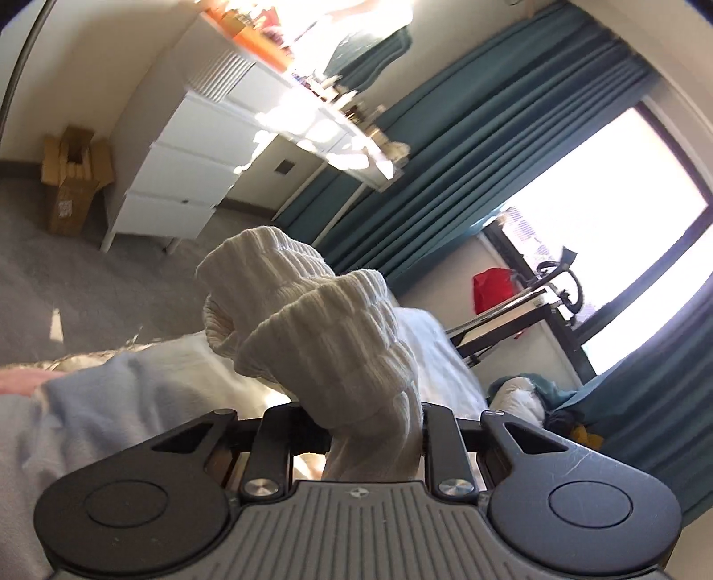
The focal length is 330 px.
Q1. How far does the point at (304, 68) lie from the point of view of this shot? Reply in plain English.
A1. From the viewpoint of this photo, the point at (304, 68) is 104.1cm away.

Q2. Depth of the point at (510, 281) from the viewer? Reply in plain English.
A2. The point at (510, 281) sits 140.6cm from the camera.

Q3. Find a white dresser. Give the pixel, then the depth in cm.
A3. (178, 178), 84.0cm

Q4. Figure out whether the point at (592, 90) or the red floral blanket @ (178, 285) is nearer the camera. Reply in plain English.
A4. The camera can't see the red floral blanket from here.

